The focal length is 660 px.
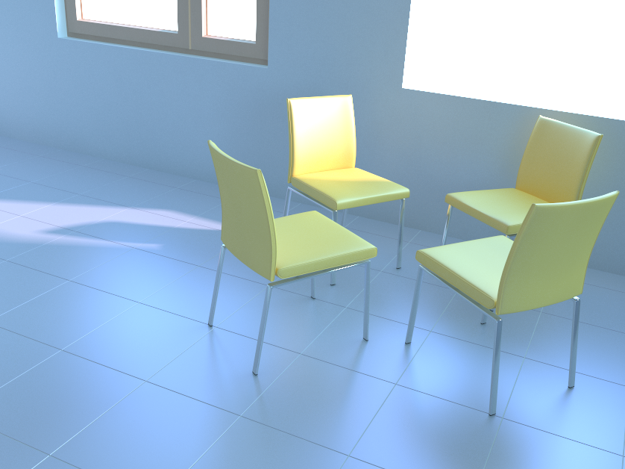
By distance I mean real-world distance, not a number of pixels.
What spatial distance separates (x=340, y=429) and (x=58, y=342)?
3.41 ft

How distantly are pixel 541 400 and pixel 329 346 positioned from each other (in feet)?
2.43

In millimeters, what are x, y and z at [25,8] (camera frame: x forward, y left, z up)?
(4155, 1764, 1389)

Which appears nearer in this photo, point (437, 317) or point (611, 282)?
point (437, 317)

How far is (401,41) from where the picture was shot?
10.4 feet

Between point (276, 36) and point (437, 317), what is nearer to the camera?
point (437, 317)

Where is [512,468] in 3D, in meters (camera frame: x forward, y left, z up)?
(1.82, -0.56, -0.65)

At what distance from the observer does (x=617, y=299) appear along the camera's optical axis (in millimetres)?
2810

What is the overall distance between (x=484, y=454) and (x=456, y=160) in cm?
169

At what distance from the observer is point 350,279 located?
2.86 metres

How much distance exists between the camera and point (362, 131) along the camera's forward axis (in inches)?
134

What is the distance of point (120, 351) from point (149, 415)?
0.37 meters

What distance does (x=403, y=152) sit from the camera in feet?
11.0

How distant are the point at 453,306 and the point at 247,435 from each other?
112 centimetres

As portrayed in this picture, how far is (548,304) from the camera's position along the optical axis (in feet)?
6.58

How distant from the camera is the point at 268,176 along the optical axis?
12.3 feet

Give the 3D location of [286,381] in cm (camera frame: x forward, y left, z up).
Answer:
(216, 9, -48)

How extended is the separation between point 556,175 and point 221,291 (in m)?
1.49

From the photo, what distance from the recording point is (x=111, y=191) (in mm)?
3723

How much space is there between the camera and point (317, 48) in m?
3.37

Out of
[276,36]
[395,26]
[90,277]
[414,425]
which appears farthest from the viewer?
[276,36]

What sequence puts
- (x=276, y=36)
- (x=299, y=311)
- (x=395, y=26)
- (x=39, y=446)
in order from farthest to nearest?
(x=276, y=36)
(x=395, y=26)
(x=299, y=311)
(x=39, y=446)

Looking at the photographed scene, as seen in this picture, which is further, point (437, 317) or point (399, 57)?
point (399, 57)
